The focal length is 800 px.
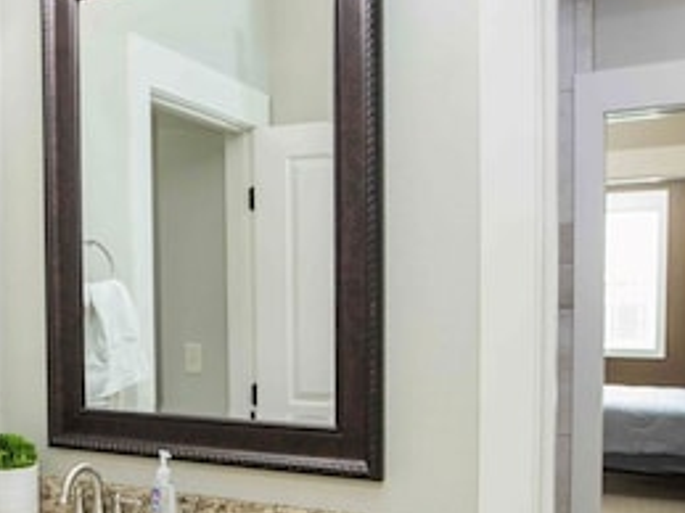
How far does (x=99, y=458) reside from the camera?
1.70 meters

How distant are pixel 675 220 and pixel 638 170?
740 mm

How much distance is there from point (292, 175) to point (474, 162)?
0.36 meters

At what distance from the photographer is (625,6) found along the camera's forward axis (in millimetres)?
3025

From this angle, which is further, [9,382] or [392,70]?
[9,382]

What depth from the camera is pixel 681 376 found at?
7.38m

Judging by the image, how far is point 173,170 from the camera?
1742 millimetres

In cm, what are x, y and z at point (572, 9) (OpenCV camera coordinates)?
(77, -84, 302)

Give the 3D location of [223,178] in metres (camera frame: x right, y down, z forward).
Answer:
(-0.26, -0.16, 1.69)

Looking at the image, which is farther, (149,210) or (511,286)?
(149,210)

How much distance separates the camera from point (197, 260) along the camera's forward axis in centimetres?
171

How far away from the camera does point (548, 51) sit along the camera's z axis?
1.46m

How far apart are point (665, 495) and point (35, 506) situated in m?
5.33

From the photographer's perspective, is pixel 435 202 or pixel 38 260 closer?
pixel 435 202

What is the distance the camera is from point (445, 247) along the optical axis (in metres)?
1.46

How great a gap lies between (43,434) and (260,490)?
0.58 meters

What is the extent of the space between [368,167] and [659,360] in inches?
261

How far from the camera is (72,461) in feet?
5.69

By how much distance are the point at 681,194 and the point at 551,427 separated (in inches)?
260

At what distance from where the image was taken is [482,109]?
56.7 inches

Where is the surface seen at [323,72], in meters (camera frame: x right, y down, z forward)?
(-0.05, -0.34, 1.57)
